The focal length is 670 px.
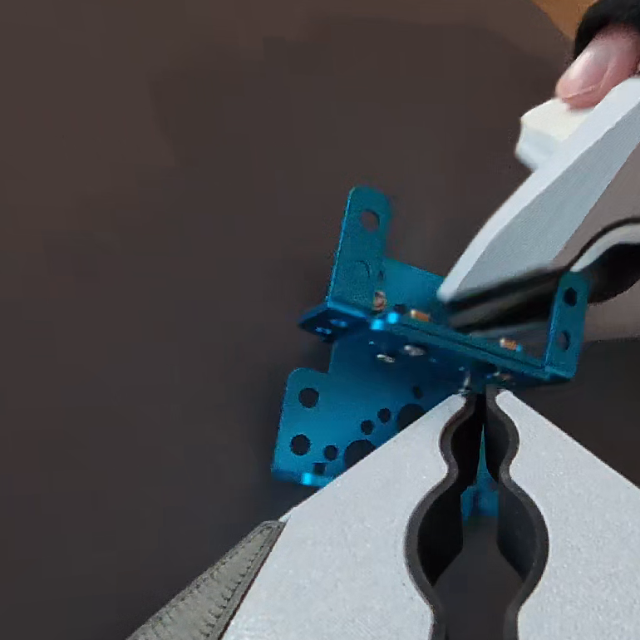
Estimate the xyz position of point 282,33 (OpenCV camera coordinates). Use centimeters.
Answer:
(-0.6, -7.4, 20.8)

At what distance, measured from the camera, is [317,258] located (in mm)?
176

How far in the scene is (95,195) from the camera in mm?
160

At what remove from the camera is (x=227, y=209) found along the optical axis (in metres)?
0.172

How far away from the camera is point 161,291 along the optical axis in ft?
0.507

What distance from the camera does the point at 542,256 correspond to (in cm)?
14.6

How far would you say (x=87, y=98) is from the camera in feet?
0.561

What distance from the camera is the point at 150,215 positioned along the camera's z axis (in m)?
0.163

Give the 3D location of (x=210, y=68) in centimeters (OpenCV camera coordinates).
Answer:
(-2.2, -5.8, 19.1)

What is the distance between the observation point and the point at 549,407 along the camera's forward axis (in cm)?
18.5

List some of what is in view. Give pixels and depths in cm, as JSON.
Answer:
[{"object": "blue metal bracket assembly", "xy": [372, 348], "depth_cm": 14.8}]
